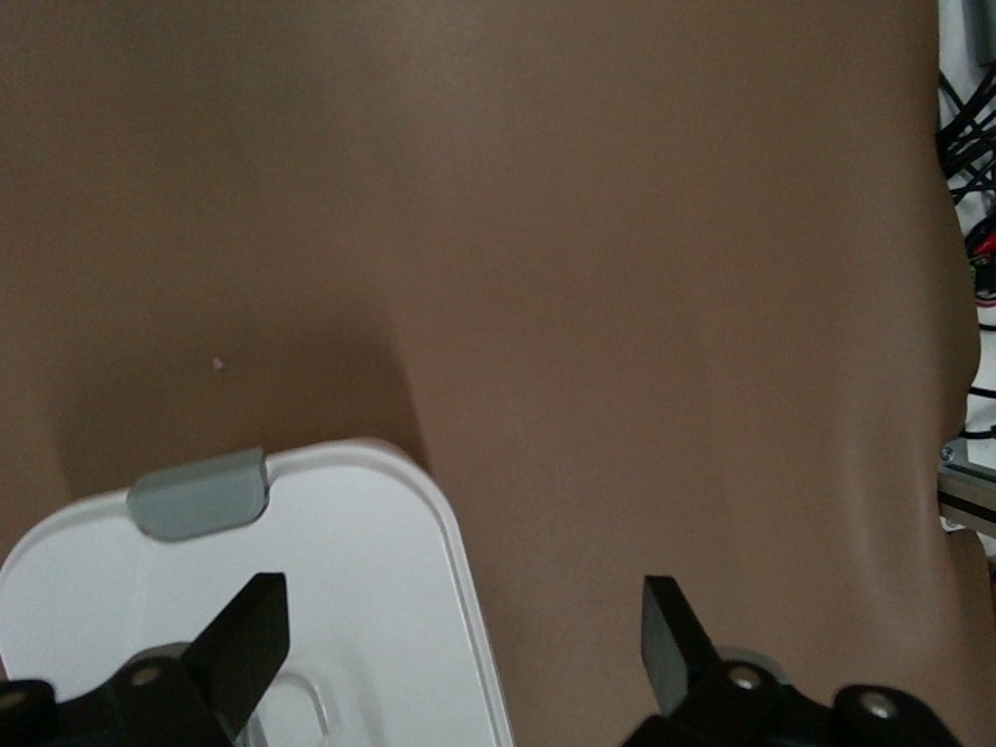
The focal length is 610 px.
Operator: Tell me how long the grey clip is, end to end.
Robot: Roughly 66 mm
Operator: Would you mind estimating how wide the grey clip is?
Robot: Roughly 35 mm
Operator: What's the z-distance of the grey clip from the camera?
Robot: Roughly 286 mm
